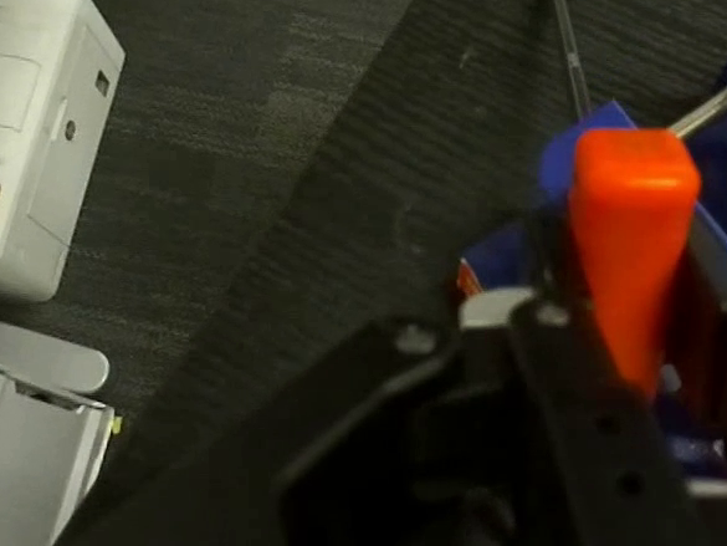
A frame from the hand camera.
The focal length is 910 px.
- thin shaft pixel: (x=569, y=35)
